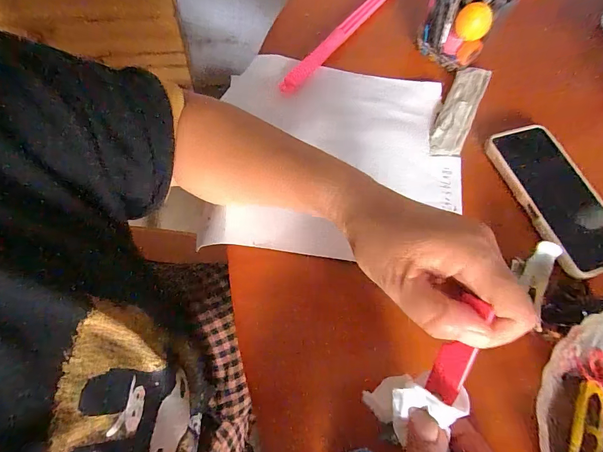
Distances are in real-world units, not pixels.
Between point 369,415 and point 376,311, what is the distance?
8.6 cm

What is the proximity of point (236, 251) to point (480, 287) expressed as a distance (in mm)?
219

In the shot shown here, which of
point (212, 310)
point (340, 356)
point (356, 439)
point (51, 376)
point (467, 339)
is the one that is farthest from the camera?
point (212, 310)

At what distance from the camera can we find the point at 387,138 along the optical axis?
401mm

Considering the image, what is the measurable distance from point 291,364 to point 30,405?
0.624 ft

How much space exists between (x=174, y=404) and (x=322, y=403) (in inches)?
5.72

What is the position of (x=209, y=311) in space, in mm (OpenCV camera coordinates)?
(-128, 119, 484)

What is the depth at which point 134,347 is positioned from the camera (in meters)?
0.270

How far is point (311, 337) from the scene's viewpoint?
32.6 centimetres

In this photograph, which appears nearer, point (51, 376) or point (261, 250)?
point (51, 376)

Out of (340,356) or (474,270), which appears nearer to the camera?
(474,270)

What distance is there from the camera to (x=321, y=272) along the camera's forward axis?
0.332 meters

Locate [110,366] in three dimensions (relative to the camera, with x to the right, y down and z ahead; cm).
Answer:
(-13.7, 10.1, 24.8)

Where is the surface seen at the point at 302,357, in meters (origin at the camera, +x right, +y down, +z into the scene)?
(0.001, 0.122, 0.320)

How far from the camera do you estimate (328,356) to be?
31.8 cm

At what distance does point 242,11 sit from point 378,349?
1210 mm

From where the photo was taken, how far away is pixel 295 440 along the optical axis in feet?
0.923

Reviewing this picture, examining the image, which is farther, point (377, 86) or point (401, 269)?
point (377, 86)

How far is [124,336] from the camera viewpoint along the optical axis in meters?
0.260

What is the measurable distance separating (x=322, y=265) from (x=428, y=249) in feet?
0.508

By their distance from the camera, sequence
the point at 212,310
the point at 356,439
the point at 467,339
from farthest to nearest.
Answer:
the point at 212,310 → the point at 356,439 → the point at 467,339

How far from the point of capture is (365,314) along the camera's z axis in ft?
1.057

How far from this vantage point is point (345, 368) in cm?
31.0
